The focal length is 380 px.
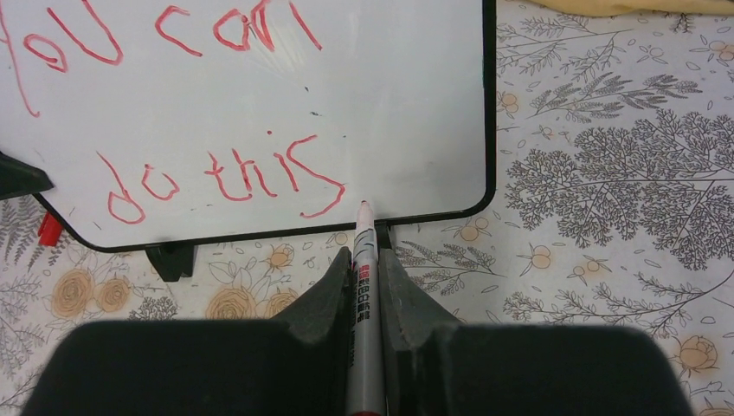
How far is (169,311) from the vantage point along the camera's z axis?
0.919 feet

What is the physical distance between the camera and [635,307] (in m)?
0.219

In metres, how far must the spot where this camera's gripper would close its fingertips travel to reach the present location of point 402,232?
0.114

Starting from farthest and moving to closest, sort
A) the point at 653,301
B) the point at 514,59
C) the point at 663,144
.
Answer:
1. the point at 514,59
2. the point at 663,144
3. the point at 653,301

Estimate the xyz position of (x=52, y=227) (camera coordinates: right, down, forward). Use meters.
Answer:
(-0.273, 0.013, 0.317)

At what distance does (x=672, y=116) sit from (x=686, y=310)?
12.7 cm

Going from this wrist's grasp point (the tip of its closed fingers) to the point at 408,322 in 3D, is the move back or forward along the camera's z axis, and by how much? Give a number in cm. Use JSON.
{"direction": "back", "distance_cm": 7.2}

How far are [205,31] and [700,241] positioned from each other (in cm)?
29.8

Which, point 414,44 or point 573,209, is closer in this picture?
point 414,44

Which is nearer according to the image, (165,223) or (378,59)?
(378,59)

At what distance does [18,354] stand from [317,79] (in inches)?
12.97

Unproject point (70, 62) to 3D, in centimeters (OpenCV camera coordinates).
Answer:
(-15.6, -7.7, 19.2)

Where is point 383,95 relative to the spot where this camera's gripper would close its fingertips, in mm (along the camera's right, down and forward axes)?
(7, -76, 38)

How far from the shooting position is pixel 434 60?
0.174 metres

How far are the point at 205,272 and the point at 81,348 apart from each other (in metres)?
0.273

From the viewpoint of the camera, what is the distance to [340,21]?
16.7 cm

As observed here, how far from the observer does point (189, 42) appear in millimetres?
179

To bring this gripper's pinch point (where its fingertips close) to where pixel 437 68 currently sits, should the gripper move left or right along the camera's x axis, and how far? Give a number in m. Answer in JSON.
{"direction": "right", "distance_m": 0.032}

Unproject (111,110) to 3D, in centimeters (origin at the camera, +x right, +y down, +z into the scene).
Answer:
(-14.5, -5.7, 20.7)

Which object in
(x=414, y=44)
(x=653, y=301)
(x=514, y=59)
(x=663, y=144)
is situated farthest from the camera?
(x=514, y=59)

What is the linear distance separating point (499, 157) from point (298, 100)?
148 millimetres

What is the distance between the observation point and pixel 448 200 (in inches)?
8.82

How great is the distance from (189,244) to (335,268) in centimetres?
19.1

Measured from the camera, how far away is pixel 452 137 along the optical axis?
7.77 inches

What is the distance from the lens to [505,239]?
0.246 m

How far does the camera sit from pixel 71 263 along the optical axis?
0.312 metres

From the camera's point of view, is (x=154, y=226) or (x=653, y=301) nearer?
(x=653, y=301)
